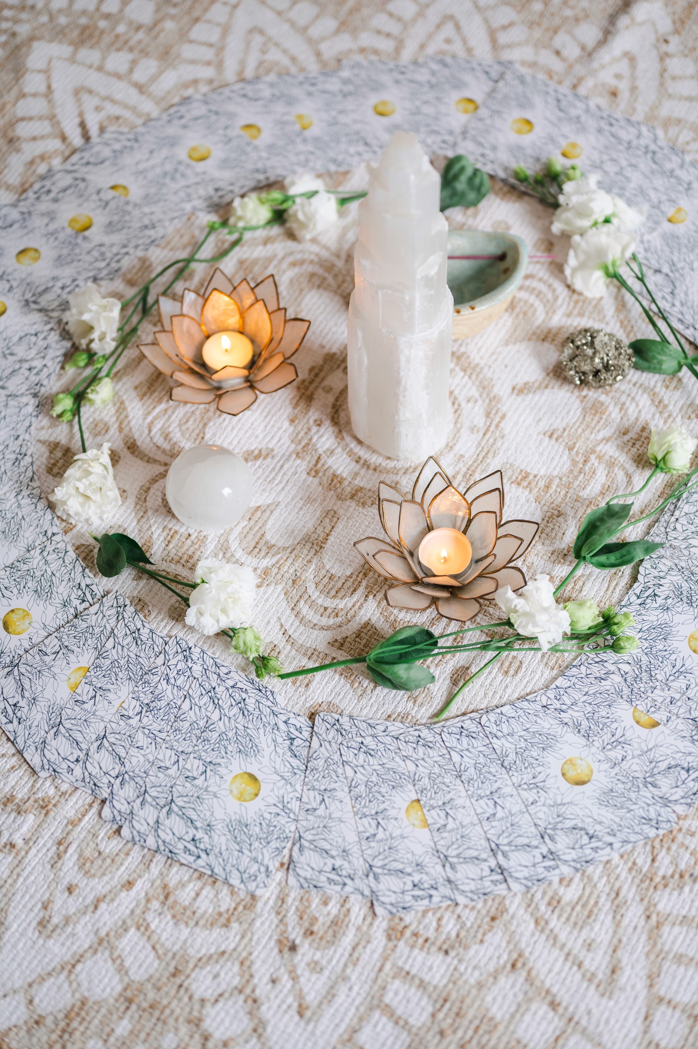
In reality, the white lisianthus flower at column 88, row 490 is 5.3 cm wide.
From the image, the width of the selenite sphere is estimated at 5.6 cm.
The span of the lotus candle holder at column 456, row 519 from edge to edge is 11.1 cm.
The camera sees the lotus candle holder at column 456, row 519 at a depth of 76.7 cm.
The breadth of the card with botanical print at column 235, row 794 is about 8.8 cm.
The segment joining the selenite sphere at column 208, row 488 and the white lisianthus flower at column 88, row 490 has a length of 8.1 cm.
